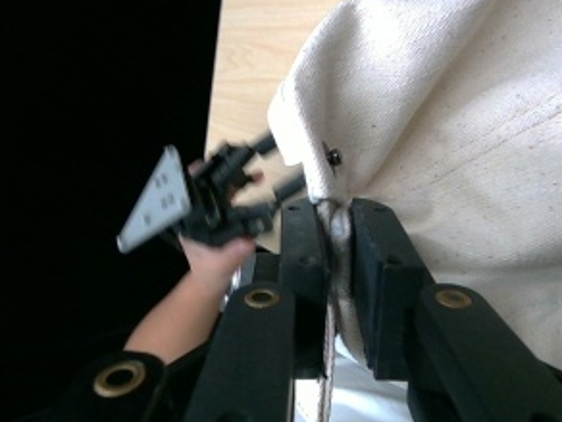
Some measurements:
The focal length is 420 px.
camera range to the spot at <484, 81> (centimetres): 15
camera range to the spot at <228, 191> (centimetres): 40
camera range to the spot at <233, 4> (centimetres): 59
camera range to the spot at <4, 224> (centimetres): 110
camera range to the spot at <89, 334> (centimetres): 135
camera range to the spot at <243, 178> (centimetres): 41
